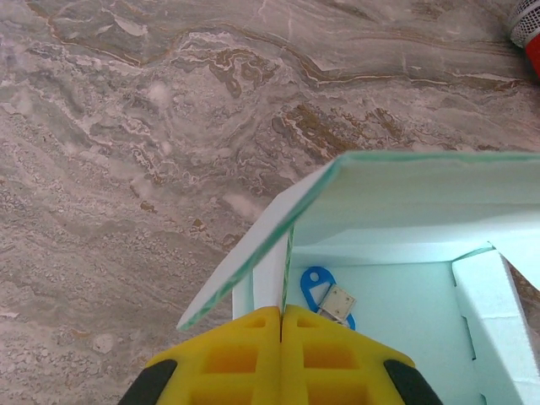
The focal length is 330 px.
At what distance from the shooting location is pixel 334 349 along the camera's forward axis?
70mm

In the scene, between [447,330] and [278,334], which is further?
[447,330]

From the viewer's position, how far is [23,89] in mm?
231

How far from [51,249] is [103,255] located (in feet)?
0.098

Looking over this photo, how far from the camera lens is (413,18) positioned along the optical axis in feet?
1.049

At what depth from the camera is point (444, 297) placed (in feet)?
0.697

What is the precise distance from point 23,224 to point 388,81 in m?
0.291

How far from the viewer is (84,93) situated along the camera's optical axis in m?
0.238

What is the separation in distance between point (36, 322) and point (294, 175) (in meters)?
0.179

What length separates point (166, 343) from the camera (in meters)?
0.187

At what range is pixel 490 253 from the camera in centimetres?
19.2

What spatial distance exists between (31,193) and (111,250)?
0.064 metres

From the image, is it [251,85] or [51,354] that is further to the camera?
[251,85]

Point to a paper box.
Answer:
[405, 194]

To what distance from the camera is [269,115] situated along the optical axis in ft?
0.833

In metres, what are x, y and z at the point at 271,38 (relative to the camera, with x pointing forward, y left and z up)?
(0.283, 0.002, 0.142)

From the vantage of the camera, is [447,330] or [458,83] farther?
[458,83]

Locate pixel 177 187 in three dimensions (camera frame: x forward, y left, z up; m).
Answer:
(0.222, 0.065, 0.010)
